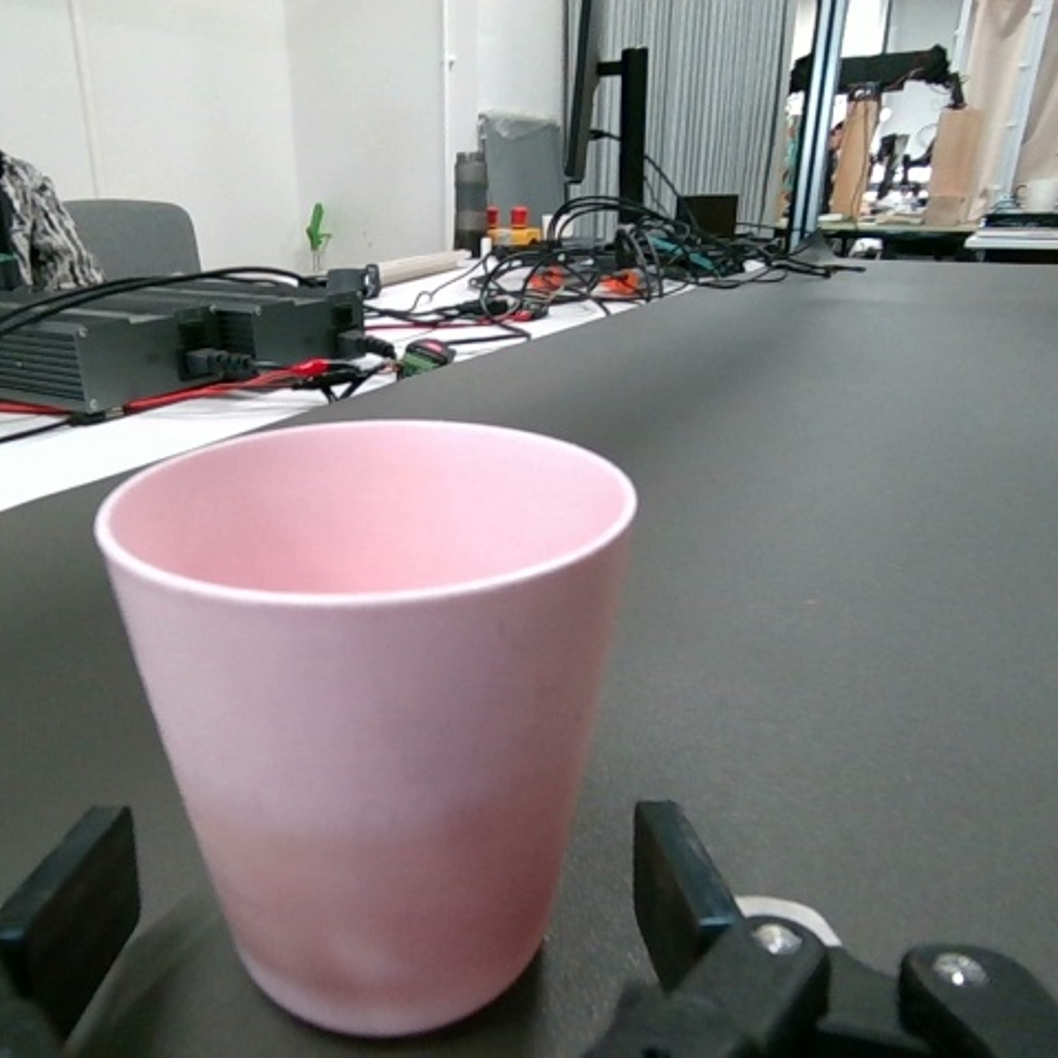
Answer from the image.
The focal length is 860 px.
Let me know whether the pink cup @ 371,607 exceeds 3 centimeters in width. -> yes
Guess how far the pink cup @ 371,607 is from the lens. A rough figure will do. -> About 9 centimeters.
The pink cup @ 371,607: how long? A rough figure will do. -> Best guess, 10 centimeters.
